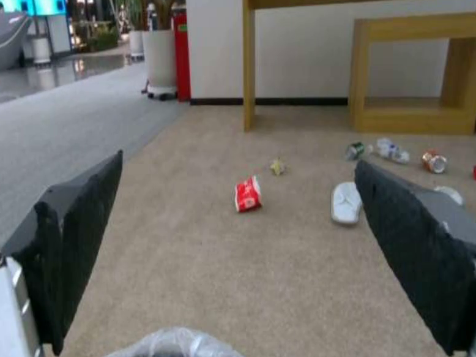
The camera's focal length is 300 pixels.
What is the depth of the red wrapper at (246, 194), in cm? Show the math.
Physical size ~ 9.8 cm
Opposite edges: (234, 198), (260, 190)
Apparent size = sqrt((260 - 234)**2 + (198 - 190)**2) = 27 px
Distance from the camera = focal length * physical size / apparent size = 300 * 9.8 / 27 = 108.9 cm
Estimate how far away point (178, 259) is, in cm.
87.9
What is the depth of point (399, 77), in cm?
208.4
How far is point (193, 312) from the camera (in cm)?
71.3
